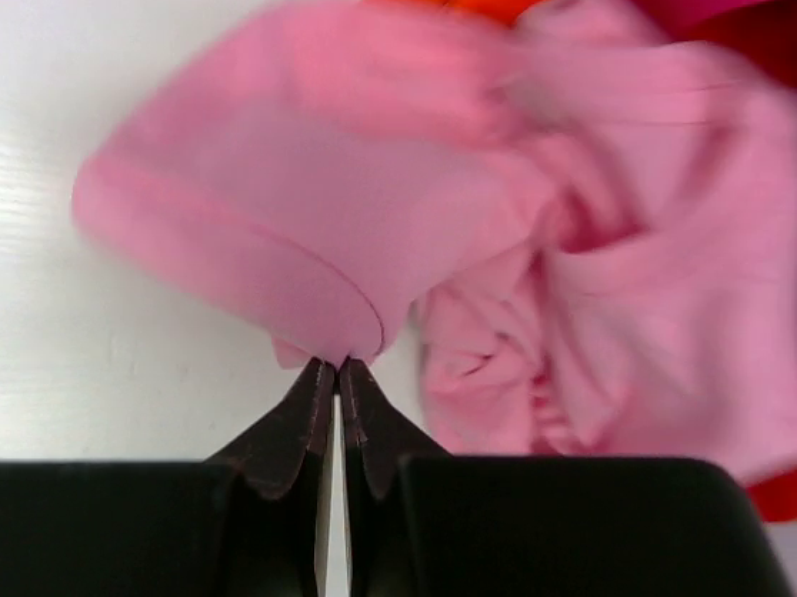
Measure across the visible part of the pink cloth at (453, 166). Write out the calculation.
Real size ≈ 20.2 cm
Opposite edges: (426, 410), (470, 19)
Size in pixels = √((470 − 426)² + (410 − 19)²) = 393 px
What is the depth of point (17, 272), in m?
0.23
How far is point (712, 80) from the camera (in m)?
0.20
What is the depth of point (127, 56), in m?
0.23
